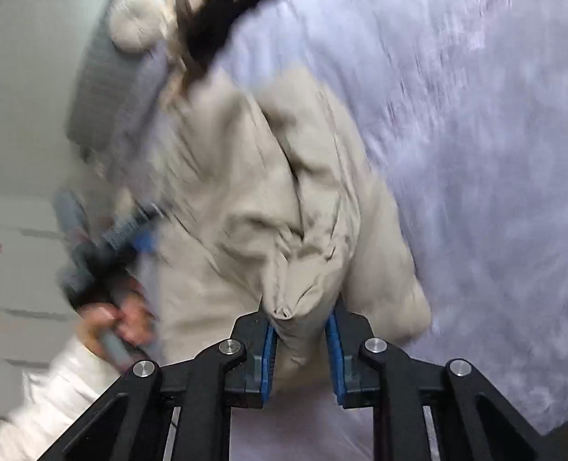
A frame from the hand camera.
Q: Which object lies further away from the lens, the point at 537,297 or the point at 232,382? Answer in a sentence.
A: Seen from the camera, of the point at 537,297 and the point at 232,382 the further one is the point at 537,297.
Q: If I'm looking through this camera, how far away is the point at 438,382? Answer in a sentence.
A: The distance from the camera to the point at 438,382 is 6.2cm.
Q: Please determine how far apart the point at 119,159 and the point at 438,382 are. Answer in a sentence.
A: distance from the point at 119,159 to the point at 438,382 is roughly 168.9cm
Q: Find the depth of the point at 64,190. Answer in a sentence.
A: From where the picture was taken, the point at 64,190 is about 181.6cm away.
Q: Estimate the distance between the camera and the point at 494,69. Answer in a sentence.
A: The distance between the camera and the point at 494,69 comes out to 13.3cm.
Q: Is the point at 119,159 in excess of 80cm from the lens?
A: Yes.
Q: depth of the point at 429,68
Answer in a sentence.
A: The point at 429,68 sits 17.7cm from the camera.
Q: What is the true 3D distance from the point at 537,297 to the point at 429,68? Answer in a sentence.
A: The point at 537,297 and the point at 429,68 sit about 18.3cm from each other.
